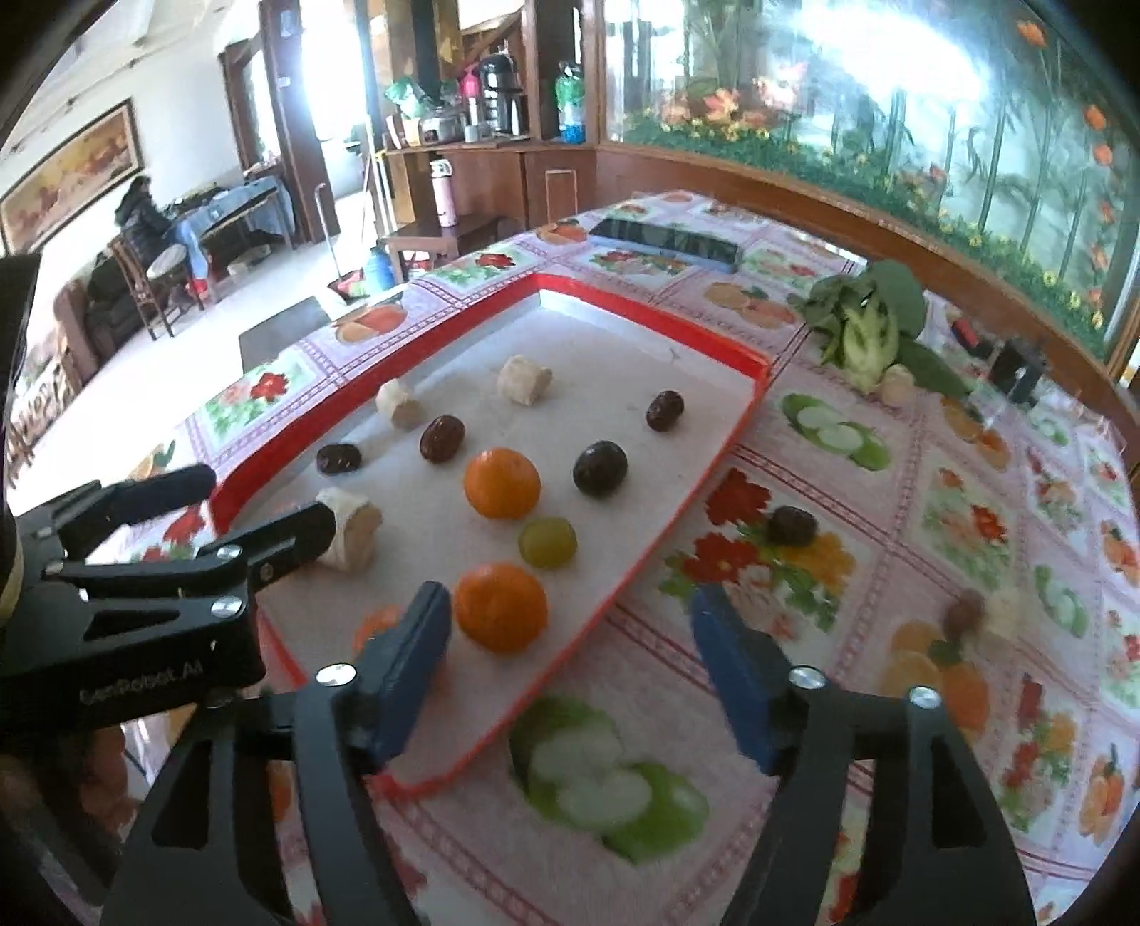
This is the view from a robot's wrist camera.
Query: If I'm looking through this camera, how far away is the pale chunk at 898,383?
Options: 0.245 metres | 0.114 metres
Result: 0.245 metres
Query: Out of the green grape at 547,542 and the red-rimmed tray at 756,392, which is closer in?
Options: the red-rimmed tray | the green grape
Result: the green grape
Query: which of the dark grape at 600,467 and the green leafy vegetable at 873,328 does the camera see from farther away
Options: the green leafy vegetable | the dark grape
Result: the green leafy vegetable
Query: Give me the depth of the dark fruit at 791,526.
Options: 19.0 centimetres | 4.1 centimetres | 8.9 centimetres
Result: 19.0 centimetres
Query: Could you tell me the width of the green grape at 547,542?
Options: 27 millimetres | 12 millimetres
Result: 27 millimetres
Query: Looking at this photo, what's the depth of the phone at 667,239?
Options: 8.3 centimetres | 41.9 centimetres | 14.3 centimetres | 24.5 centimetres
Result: 41.9 centimetres
